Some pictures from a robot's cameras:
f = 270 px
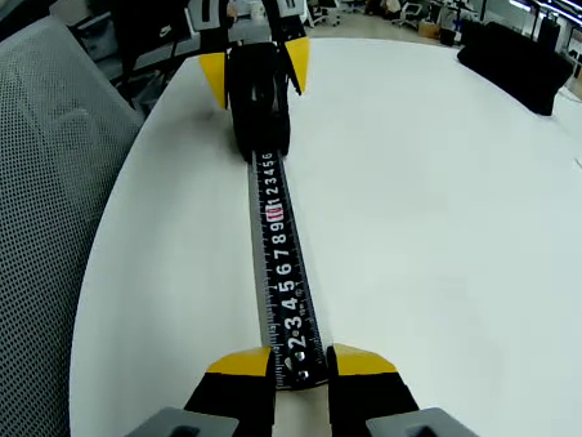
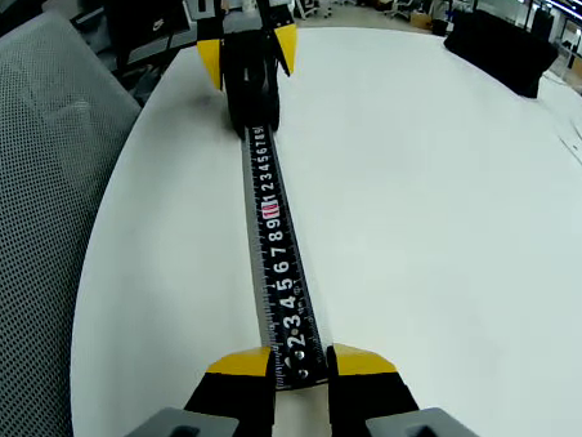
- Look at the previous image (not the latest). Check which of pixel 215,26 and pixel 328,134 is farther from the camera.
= pixel 328,134
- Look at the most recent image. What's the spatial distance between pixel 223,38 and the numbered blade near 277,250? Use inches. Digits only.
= 7.5
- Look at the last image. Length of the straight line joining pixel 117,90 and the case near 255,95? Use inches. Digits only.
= 8.7
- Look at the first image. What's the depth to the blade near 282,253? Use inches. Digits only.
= 6.0
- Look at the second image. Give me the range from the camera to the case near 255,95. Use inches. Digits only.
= 8.0
